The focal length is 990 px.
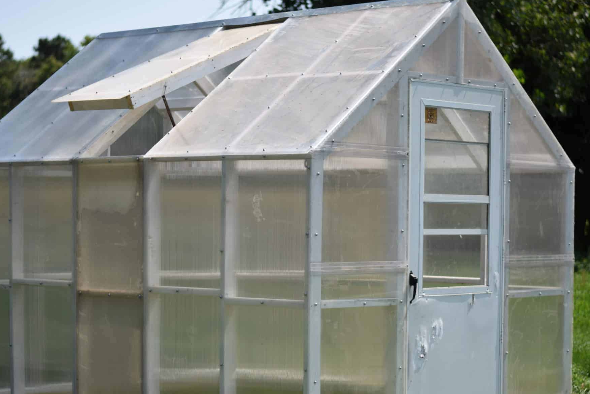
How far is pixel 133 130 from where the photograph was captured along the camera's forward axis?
861 centimetres

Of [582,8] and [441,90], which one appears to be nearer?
[441,90]

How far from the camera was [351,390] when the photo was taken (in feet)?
21.0

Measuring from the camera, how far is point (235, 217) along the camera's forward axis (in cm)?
648

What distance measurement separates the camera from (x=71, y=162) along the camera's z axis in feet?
24.6

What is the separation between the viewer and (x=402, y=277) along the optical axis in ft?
21.8

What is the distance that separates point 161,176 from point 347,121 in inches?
56.6

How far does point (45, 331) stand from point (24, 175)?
4.12 feet

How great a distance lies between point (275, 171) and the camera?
20.7ft

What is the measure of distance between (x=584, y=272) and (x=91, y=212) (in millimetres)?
11750

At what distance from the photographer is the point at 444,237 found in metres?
7.21

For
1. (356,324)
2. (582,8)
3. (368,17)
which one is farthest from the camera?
(582,8)

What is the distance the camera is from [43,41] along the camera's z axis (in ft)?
163

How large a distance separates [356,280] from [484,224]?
149 cm

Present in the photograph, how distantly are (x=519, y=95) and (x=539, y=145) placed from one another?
1.54ft

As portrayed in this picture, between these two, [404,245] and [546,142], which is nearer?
[404,245]

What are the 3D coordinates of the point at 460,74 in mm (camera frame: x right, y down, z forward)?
(1209, -895, 7226)

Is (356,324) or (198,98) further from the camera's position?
(198,98)

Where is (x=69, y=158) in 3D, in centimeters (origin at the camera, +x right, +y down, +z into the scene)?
(-173, -29, 751)

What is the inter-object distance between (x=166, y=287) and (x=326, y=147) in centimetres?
159

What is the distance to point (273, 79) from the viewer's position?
7170mm

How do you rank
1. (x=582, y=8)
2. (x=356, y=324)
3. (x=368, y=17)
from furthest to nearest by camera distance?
(x=582, y=8) → (x=368, y=17) → (x=356, y=324)

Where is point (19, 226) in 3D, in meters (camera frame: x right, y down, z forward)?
(-2.21, 0.23, 7.87)
